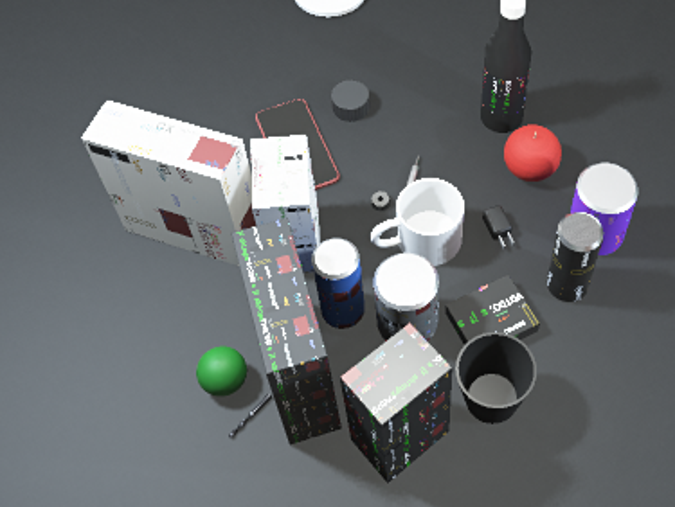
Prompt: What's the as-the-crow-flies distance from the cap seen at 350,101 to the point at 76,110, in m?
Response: Estimated: 0.38 m.

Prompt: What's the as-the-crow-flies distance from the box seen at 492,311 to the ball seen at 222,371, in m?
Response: Estimated: 0.32 m.

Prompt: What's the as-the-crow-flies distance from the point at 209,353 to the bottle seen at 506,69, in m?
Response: Estimated: 0.50 m.

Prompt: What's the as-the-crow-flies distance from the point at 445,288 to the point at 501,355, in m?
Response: Estimated: 0.13 m.

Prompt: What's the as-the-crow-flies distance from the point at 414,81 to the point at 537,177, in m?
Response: Estimated: 0.25 m.

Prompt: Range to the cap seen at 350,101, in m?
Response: About 1.38 m from the camera.

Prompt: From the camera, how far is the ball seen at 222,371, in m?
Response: Around 1.17 m.

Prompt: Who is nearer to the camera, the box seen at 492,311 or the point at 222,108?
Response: The box seen at 492,311, I think.

